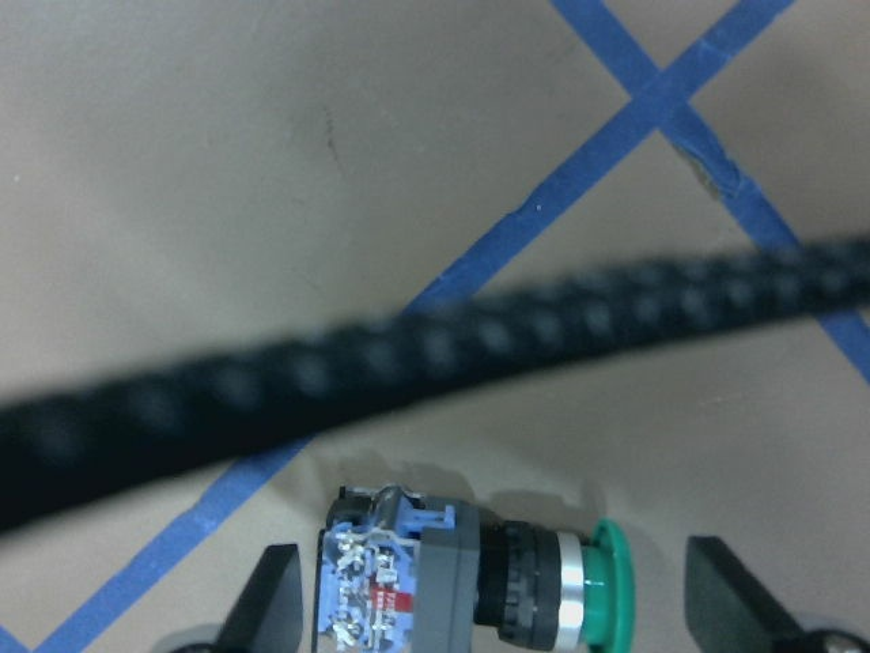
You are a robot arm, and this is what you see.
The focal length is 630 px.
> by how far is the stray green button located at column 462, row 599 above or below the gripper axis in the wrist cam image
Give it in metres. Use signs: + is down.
0.008
